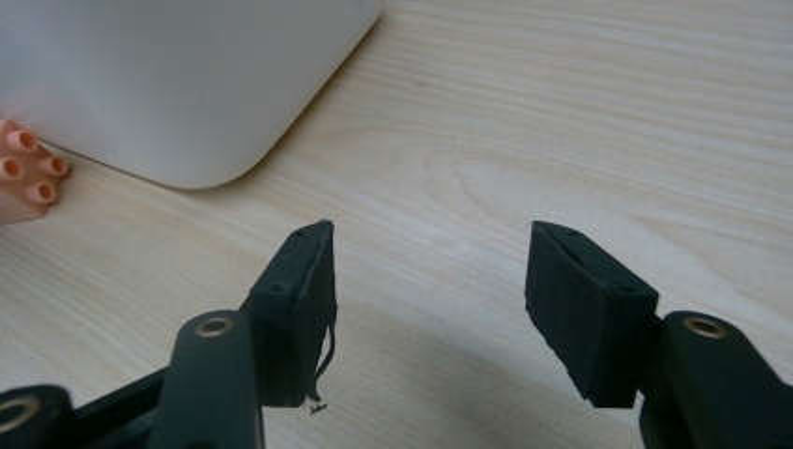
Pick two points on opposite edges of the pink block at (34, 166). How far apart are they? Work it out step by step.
True size ≈ 3.7 cm
Endpoints: (34, 135), (34, 217)
Apparent size = 217 − 135 = 82 px
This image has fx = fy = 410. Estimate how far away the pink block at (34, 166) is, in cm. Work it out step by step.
Distance = focal length × true size ÷ apparent size = 410 × 3.7 ÷ 82 = 18.5 cm
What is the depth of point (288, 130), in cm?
19.4
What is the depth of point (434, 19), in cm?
22.8
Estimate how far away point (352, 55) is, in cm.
21.9
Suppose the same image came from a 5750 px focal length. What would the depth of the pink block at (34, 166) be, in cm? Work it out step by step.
Distance = focal length × true size ÷ apparent size = 5750 × 3.7 ÷ 82 = 259.5 cm
